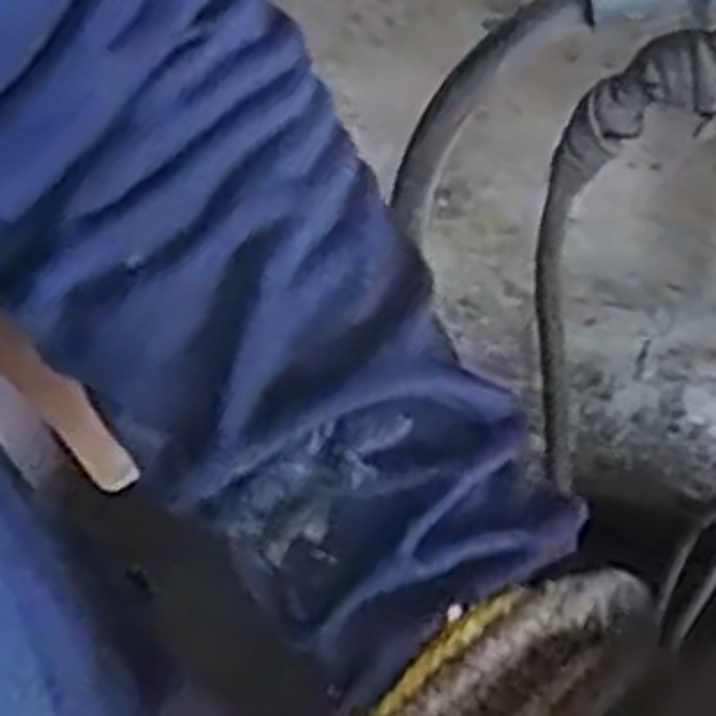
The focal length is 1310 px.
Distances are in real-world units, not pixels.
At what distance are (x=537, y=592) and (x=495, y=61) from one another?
154 mm

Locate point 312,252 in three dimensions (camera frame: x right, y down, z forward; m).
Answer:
(-0.010, -0.025, 0.309)

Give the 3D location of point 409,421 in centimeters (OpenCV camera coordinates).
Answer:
(1.2, 1.4, 30.3)

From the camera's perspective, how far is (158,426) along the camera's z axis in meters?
0.32

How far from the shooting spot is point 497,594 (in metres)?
0.29

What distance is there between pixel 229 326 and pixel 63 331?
0.141 feet

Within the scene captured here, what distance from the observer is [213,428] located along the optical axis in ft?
1.01

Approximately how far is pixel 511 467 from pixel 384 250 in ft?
0.20

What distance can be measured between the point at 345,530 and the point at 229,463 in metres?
0.03

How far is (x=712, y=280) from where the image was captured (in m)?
0.86

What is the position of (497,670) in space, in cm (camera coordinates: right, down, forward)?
(3.0, 6.5, 28.6)

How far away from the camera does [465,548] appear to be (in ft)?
0.97

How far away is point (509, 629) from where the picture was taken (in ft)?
0.94

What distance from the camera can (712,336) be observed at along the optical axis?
909mm

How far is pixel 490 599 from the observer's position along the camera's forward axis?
11.37 inches

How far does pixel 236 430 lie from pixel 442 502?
49 millimetres

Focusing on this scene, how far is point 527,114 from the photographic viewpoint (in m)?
0.78

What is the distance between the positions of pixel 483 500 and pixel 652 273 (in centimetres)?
60.6
